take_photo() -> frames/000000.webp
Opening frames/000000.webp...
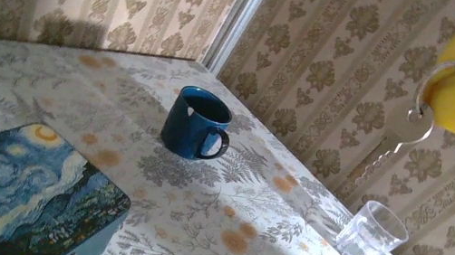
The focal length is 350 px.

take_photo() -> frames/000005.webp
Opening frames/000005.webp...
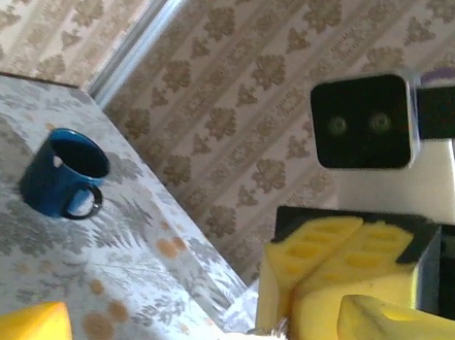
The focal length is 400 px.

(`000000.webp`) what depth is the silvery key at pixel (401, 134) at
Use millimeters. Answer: 135
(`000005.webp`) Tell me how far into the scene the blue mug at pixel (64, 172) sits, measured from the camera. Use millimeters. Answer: 470
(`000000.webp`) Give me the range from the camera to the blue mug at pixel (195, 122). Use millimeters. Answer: 511
